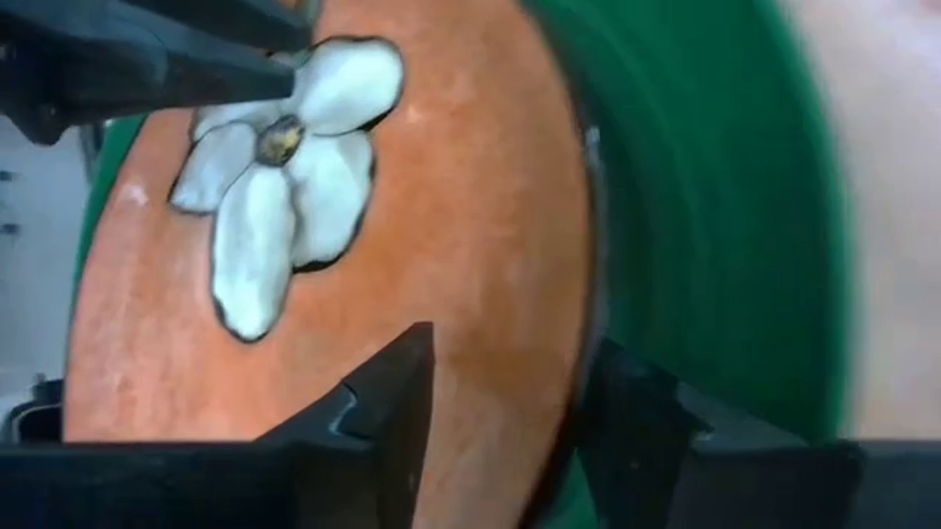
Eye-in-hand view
(1) Would a 110 millimeters advance of the TCP along its approach vector fall short of the white flower at (x=287, y=169)?
a) Yes b) No
Solution: b) No
(2) Determine, in the wrist camera frame, whether the TCP must shift up or down to point straight at the white flower at (x=287, y=169).
a) up b) down
Solution: a) up
(3) How far must I translate sideways so my jaws align with the white flower at (x=287, y=169)?
a) 74 millimeters right b) 74 millimeters left
Solution: b) 74 millimeters left
